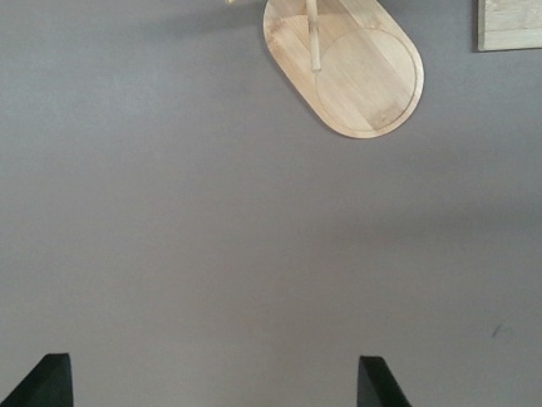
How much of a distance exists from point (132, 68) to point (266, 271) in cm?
30.5

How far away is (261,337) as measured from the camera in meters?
0.649

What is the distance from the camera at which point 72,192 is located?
607 millimetres

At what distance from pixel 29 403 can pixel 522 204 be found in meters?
0.634

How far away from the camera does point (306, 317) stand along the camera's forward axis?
64.6cm

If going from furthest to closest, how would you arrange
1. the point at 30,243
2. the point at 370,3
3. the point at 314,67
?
the point at 30,243, the point at 370,3, the point at 314,67

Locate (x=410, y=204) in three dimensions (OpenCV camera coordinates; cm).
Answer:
(17.5, 0.1, 62.2)

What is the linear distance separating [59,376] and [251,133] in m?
0.483

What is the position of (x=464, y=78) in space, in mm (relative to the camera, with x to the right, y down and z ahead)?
(233, -151, 597)

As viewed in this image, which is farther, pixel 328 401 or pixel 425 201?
pixel 328 401

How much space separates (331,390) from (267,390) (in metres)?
0.087

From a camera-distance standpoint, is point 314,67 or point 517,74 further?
point 517,74

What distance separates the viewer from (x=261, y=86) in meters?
0.591

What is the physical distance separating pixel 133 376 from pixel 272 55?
459 millimetres

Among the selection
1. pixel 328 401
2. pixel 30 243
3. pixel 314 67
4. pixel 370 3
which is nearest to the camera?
pixel 314 67

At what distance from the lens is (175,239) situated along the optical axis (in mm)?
622

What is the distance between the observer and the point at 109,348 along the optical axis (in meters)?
0.646

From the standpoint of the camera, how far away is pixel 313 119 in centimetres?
60.0

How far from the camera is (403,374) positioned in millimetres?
664

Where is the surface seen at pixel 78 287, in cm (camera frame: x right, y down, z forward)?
(-25.5, 11.0, 63.0)

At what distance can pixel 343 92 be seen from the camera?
586 millimetres

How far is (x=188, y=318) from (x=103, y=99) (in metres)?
0.301

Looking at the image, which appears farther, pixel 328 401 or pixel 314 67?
pixel 328 401
